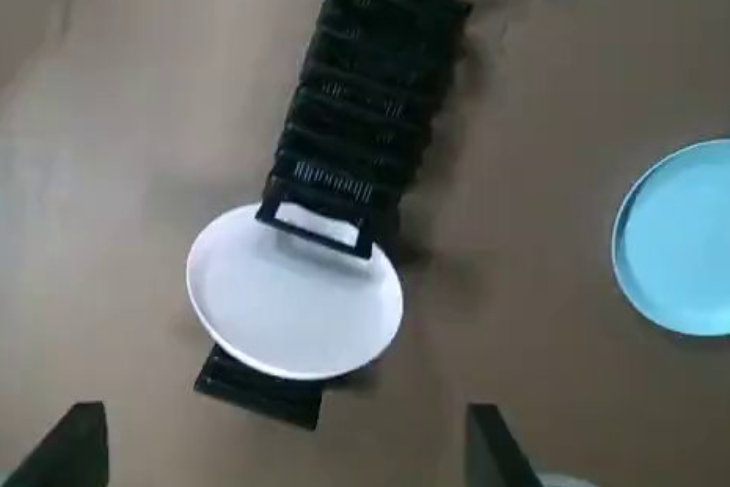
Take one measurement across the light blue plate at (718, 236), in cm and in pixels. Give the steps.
True size ≈ 18.6 cm
Edges: (718, 140), (718, 335)
Size in the image = 335 − 140 = 195 px
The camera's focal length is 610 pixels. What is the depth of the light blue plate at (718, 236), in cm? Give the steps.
Depth = focal length × true size / size in the image = 610 × 18.6 / 195 = 58.2 cm
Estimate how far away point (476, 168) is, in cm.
57.5
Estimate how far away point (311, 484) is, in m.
0.662
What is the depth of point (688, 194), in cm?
55.8
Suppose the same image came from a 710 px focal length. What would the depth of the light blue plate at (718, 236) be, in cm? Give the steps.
Depth = focal length × true size / size in the image = 710 × 18.6 / 195 = 67.7 cm
